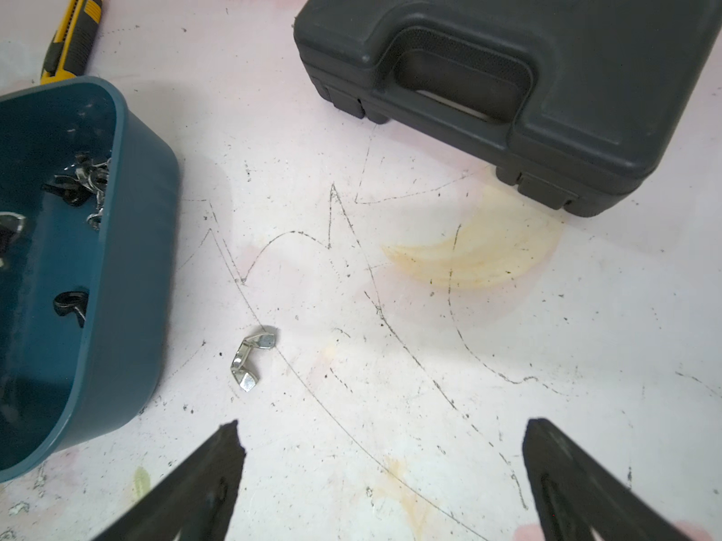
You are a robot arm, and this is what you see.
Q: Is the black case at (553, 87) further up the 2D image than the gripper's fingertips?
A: yes
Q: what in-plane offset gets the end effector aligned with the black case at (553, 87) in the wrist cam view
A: 3.5 inches to the right / 3.7 inches up
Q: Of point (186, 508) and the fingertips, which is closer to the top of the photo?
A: the fingertips
